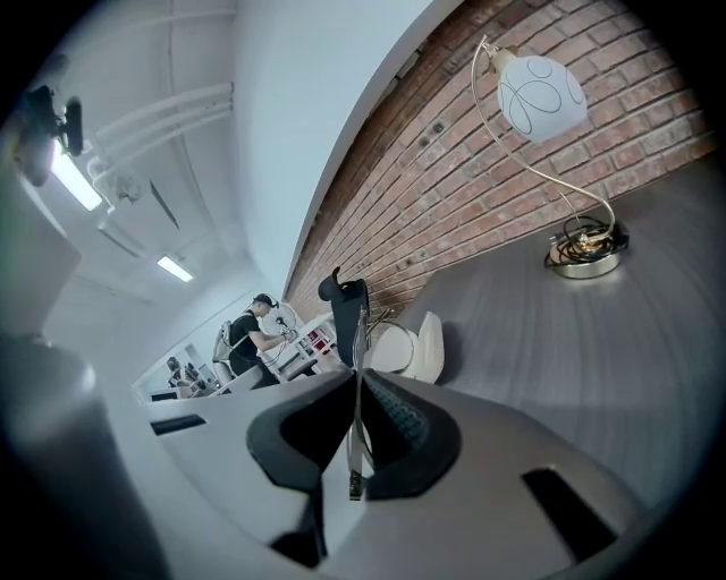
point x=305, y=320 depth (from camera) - 13ft.
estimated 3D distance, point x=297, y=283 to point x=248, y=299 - 8ft.
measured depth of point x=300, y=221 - 4ft.
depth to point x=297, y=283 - 9ft.
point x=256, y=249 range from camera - 10ft.
